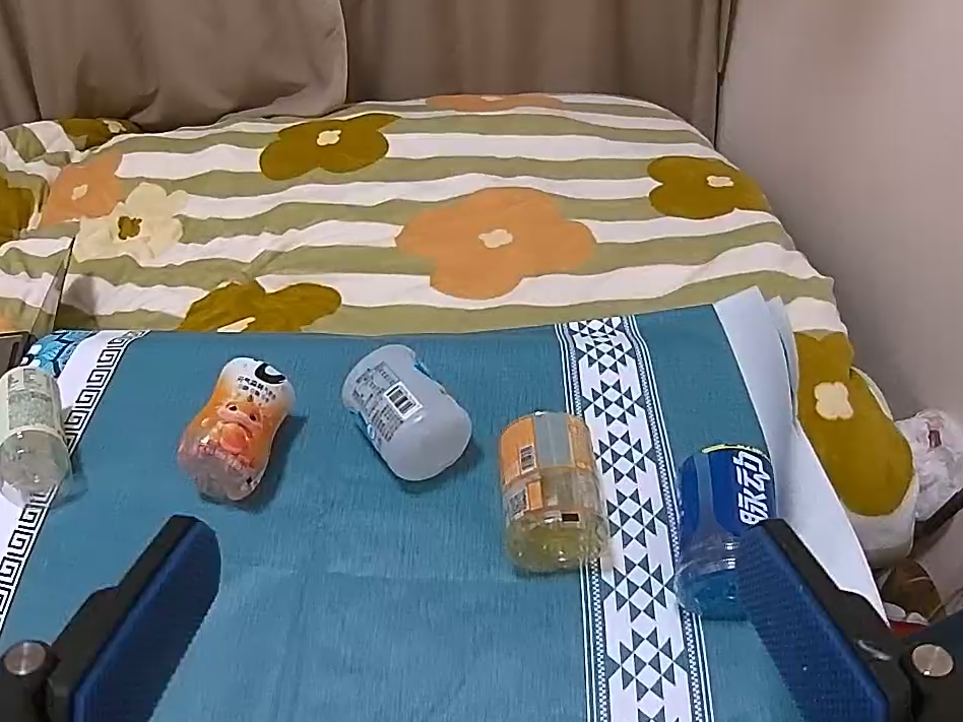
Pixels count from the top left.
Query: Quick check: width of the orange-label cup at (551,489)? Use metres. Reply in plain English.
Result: In reality, the orange-label cup at (551,489) is 0.056 metres wide.
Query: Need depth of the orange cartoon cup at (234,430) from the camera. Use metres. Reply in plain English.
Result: The range from the camera to the orange cartoon cup at (234,430) is 0.380 metres.
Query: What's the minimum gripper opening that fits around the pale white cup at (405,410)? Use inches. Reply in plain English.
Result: The span of the pale white cup at (405,410) from edge to edge is 2.3 inches.
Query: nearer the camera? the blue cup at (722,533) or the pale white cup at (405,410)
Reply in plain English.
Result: Of the blue cup at (722,533) and the pale white cup at (405,410), the lower depth value goes to the blue cup.
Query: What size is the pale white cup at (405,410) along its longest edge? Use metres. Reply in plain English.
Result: Based on the photo, the length of the pale white cup at (405,410) is estimated at 0.094 metres.
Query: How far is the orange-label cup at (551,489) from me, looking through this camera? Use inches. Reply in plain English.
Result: The orange-label cup at (551,489) is at a depth of 13.2 inches.
